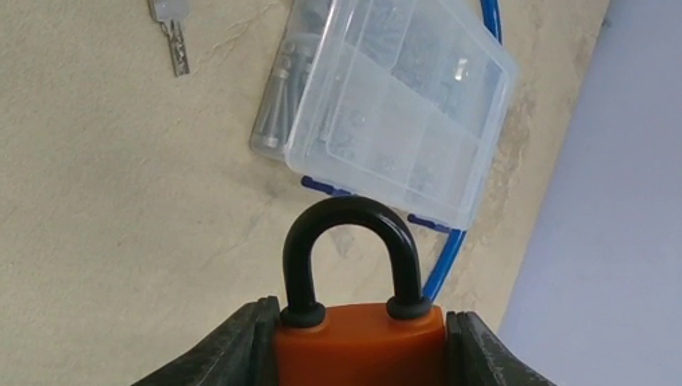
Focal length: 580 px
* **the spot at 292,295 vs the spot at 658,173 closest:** The spot at 292,295
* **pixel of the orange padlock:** 362,371
